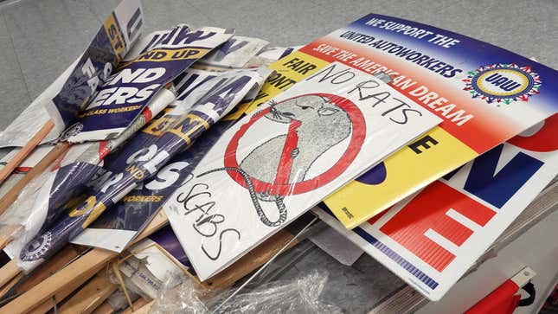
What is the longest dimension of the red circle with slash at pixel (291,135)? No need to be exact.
approximately 28 cm
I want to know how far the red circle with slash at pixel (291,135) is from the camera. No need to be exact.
approximately 141 cm
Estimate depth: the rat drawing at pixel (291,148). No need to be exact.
approximately 139 cm
